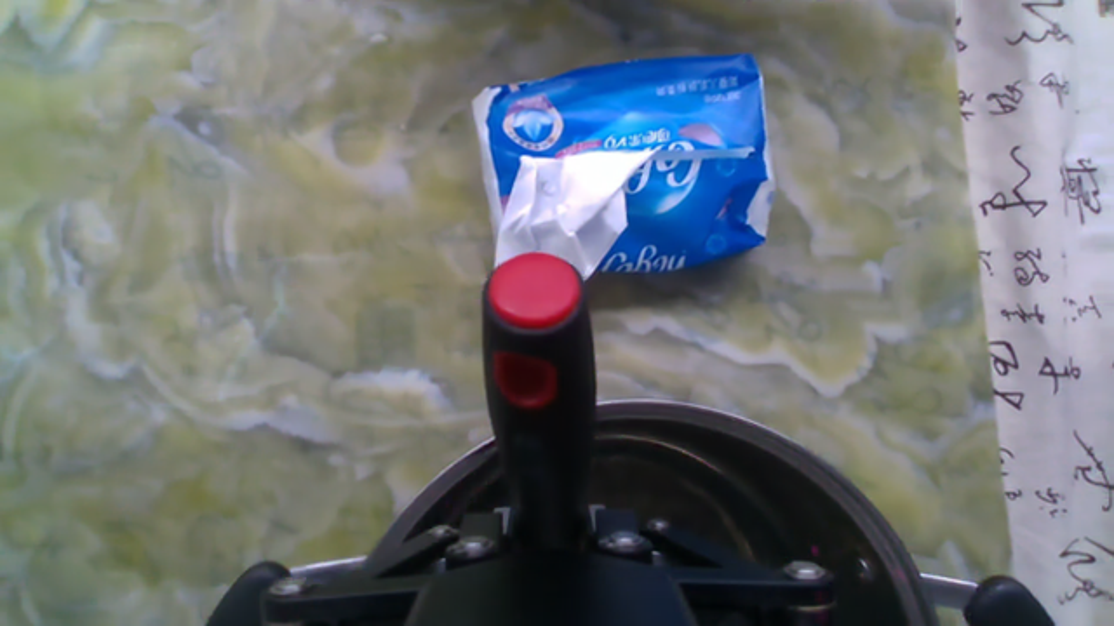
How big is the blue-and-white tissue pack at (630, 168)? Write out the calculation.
Actual size ≈ 14.0 cm
Endpoints: (486, 189), (766, 149)
Size in the image = √((766 - 486)² + (189 - 149)²) = 283 px
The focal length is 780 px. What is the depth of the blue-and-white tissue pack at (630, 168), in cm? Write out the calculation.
Depth = focal length · actual size / size in the image = 780 · 14.0 / 283 = 38.6 cm
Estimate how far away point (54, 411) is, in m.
0.404
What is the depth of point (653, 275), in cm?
43.1
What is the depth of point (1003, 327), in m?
0.440
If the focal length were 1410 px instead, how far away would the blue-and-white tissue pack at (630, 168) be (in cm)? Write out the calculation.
Depth = focal length · actual size / size in the image = 1410 · 14.0 / 283 = 69.8 cm
